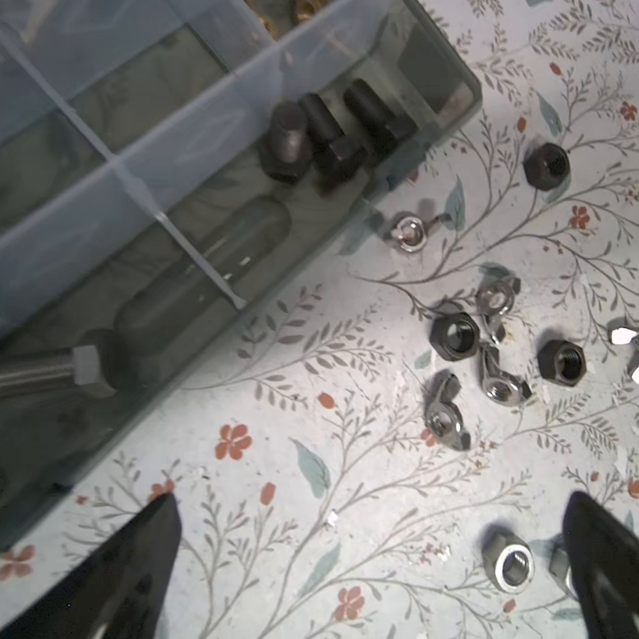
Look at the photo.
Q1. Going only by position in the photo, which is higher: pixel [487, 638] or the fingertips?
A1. the fingertips

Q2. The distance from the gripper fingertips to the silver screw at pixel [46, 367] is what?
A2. 14.0 centimetres

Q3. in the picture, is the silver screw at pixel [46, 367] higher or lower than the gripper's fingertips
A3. higher

